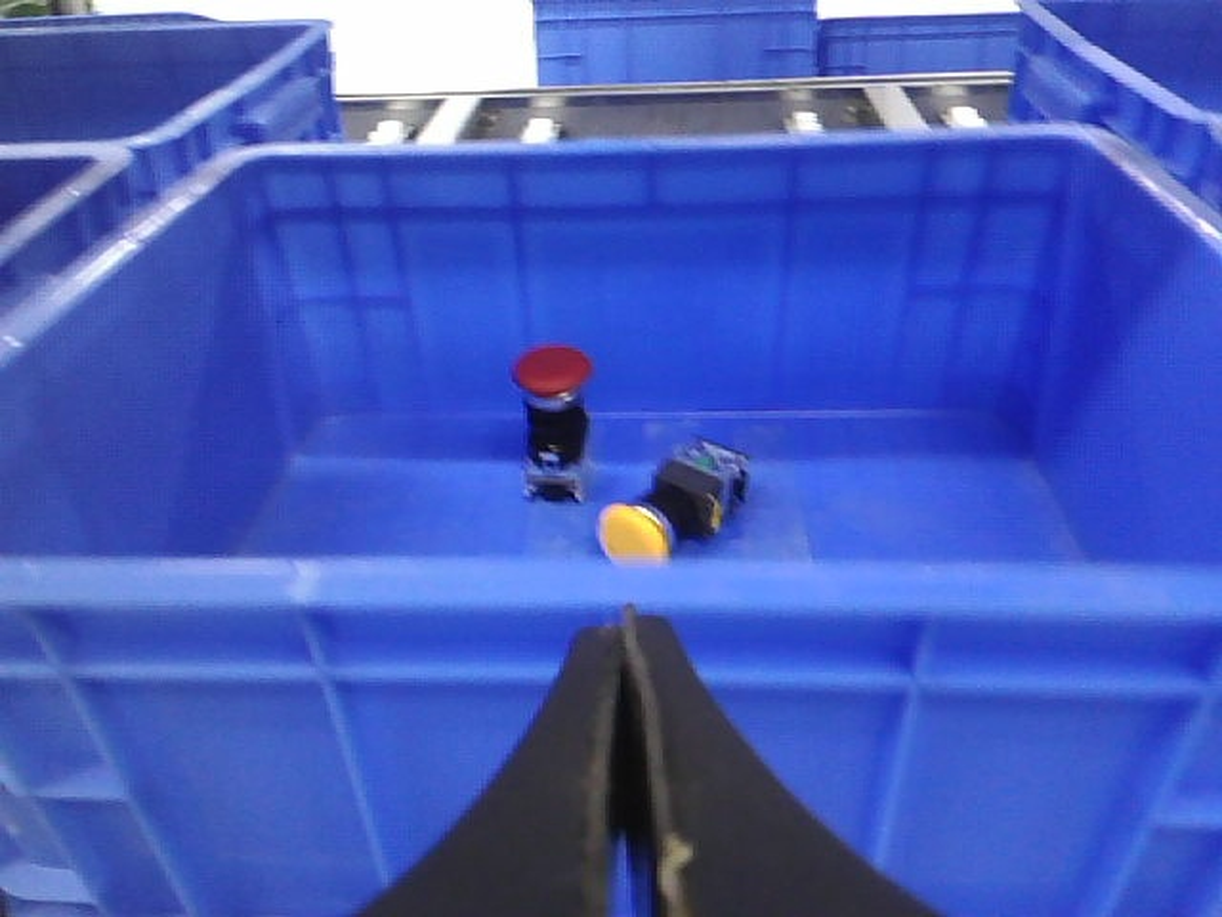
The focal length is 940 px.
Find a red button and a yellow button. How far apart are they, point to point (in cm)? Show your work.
Red button: at (552, 375), depth ≈ 45.0 cm
Yellow button: at (638, 533), depth ≈ 43.1 cm
Difference across the image ≈ 8.4 cm
Depth difference = 45.0 − 43.1 = 1.9 cm
Straight-line distance = √(difference across the image² + depth difference²) = √(8.4² + 1.9²) = 8.6 cm
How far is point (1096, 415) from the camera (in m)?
0.424
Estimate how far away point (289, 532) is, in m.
0.472
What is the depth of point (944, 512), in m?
0.464
